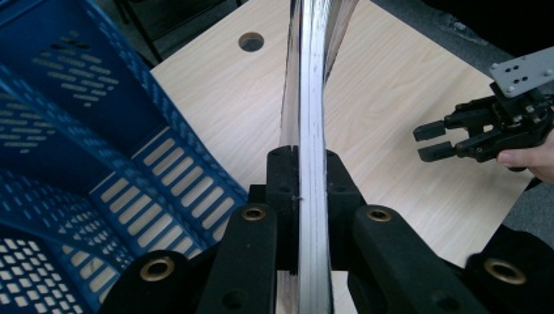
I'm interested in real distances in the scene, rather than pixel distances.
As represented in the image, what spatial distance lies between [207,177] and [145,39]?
89.8 cm

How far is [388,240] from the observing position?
6.4 cm

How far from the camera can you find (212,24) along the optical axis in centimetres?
148.5

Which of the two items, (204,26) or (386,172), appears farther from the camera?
(204,26)

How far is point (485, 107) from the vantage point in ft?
1.212

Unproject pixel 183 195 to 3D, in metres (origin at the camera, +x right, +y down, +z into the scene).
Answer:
(-0.144, 0.059, 0.438)

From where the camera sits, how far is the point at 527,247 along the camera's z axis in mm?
450

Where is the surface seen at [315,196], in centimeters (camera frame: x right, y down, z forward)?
(1.0, 1.1, 7.5)

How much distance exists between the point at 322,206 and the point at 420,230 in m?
0.403

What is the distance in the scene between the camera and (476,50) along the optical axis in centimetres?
131.0

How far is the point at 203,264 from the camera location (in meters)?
0.068

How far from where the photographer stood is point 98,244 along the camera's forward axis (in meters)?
0.335

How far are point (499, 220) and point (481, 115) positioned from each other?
0.550 ft

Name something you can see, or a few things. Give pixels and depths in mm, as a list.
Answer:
- magazine [312,79]: 83 mm

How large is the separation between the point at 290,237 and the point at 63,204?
36.9 cm

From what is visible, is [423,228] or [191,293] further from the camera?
[423,228]

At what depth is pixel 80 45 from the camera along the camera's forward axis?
0.285 m

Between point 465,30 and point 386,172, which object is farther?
point 465,30
